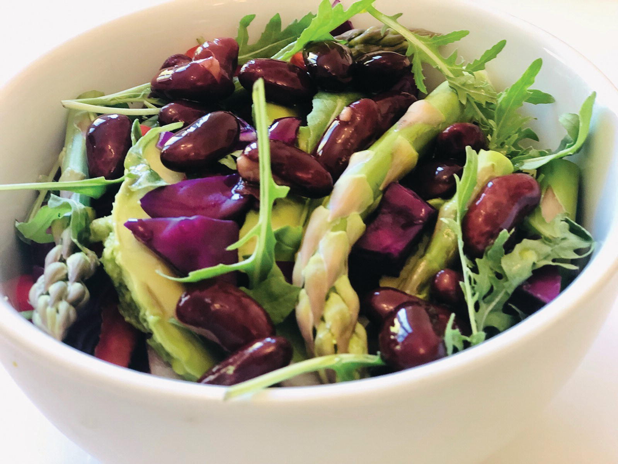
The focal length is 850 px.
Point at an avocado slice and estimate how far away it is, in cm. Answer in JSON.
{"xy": [146, 266], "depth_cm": 16.7}
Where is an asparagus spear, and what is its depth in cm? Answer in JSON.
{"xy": [348, 226], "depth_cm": 16.9}
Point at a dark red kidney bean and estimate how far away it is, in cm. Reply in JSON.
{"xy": [224, 314], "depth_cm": 15.5}
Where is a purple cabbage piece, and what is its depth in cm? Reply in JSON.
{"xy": [188, 240], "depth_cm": 16.6}
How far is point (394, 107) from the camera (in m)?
0.199
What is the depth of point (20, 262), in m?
0.193
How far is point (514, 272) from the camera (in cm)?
16.6
